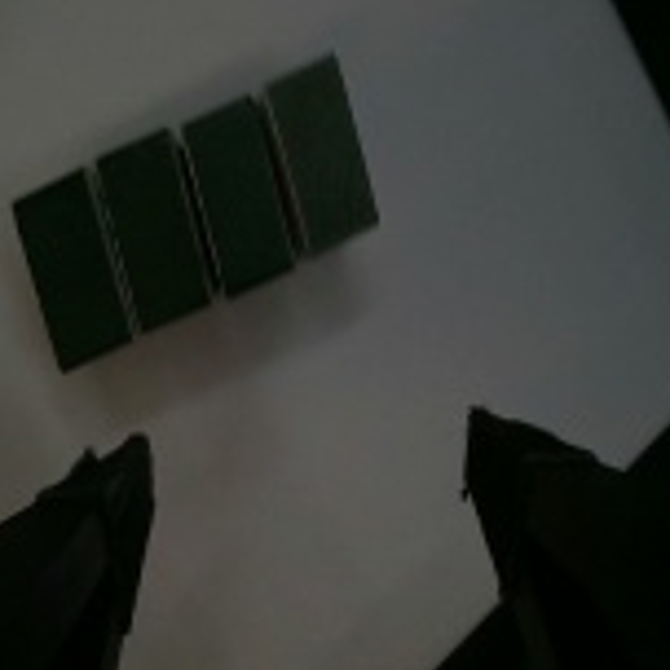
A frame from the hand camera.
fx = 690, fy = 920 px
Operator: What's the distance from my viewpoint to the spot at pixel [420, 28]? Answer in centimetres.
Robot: 22 cm
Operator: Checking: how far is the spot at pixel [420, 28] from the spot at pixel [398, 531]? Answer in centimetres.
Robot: 12 cm
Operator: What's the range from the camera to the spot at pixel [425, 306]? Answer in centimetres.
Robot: 23 cm
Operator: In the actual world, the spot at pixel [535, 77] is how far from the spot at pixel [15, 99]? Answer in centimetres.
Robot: 17 cm
